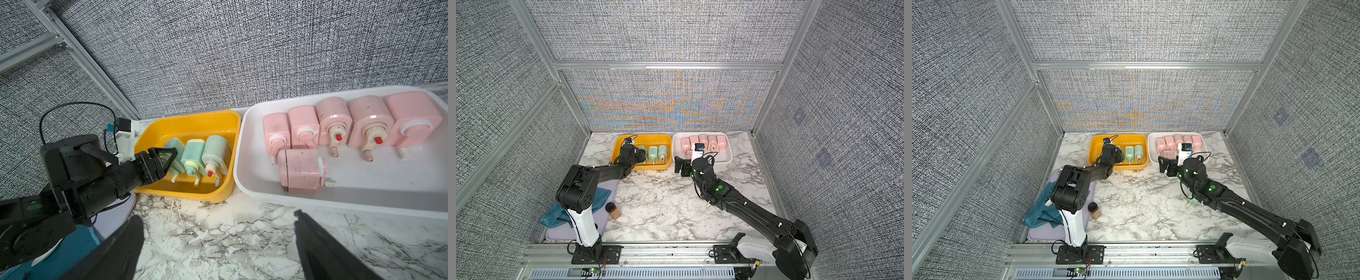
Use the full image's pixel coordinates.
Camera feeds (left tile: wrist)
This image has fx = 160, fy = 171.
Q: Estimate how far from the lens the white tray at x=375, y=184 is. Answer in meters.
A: 0.29 meters
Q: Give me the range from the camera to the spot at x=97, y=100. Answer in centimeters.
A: 69 centimeters
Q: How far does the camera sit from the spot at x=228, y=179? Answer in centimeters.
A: 32 centimeters
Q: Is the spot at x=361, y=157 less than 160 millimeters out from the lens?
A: nope
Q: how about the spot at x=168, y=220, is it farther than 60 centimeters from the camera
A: nope
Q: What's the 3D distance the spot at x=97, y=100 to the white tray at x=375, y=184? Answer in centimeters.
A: 94 centimeters
